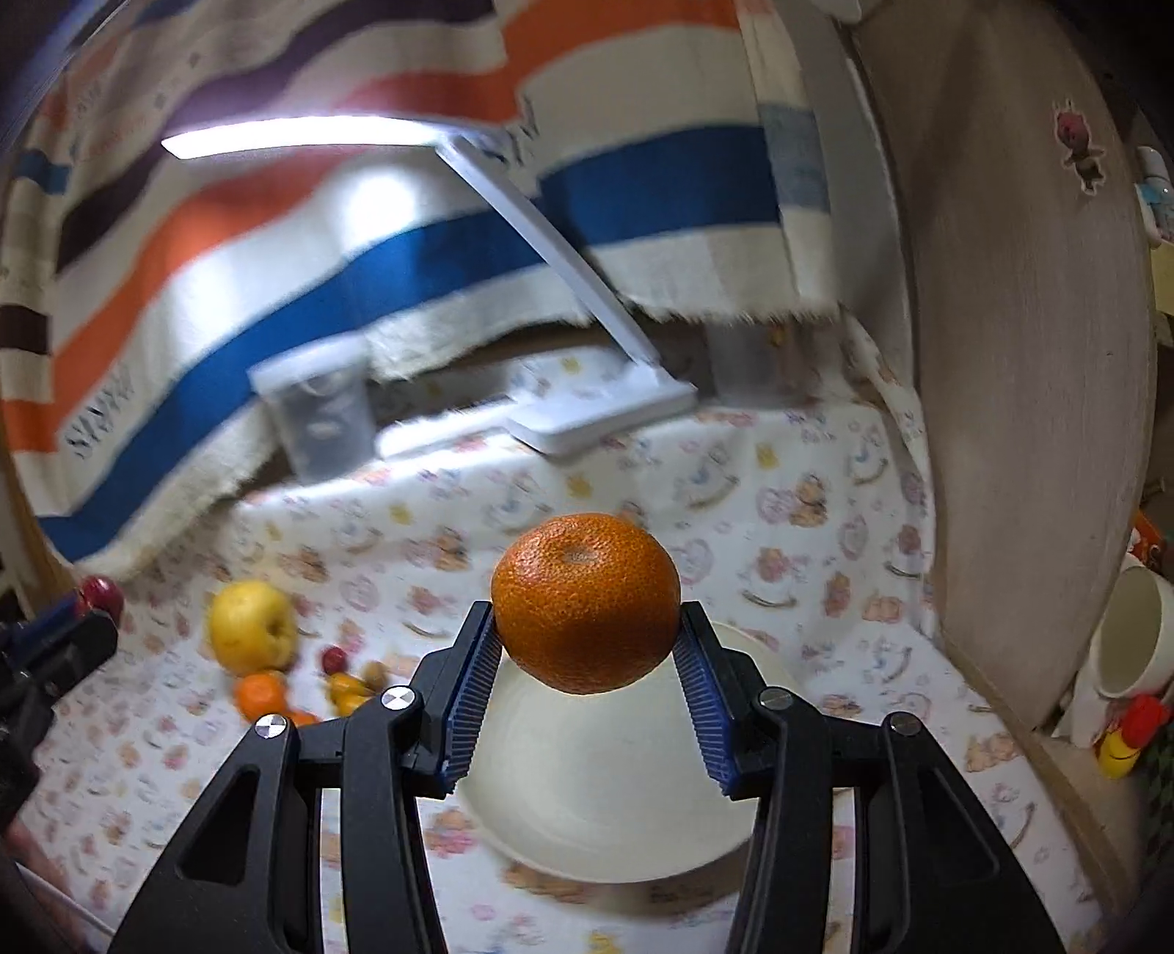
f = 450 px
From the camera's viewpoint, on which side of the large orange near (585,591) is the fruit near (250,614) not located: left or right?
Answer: right
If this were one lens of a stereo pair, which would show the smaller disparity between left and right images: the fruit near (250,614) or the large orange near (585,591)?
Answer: the fruit
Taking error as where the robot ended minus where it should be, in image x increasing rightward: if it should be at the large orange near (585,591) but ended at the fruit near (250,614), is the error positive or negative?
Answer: negative
